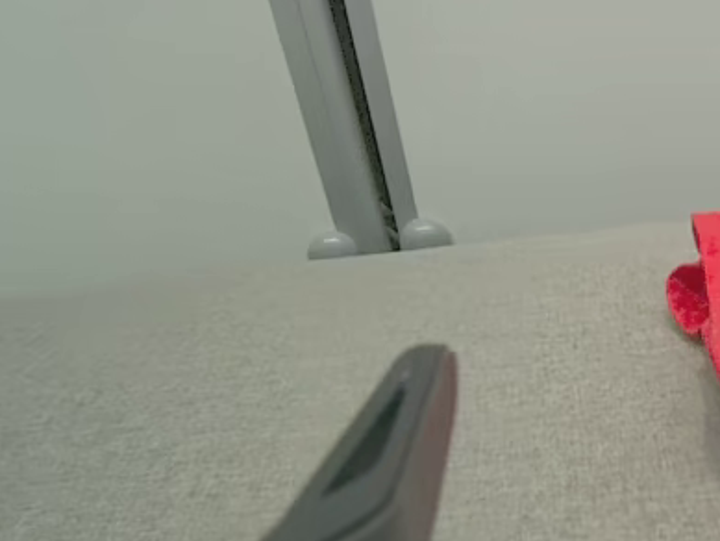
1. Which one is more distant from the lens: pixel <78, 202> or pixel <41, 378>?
Looks like pixel <78, 202>.
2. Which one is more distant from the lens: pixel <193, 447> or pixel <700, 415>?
Looks like pixel <193, 447>.
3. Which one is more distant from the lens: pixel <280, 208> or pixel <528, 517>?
Looks like pixel <280, 208>.
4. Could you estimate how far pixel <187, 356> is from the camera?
The camera is 36.1 centimeters from pixel <187, 356>.
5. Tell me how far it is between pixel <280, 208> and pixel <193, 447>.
Roughly 43.5 centimeters.
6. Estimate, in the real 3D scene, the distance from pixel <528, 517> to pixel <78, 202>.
~58.7 centimeters
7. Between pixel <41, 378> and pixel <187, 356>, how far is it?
Somewhere around 5.2 centimeters.
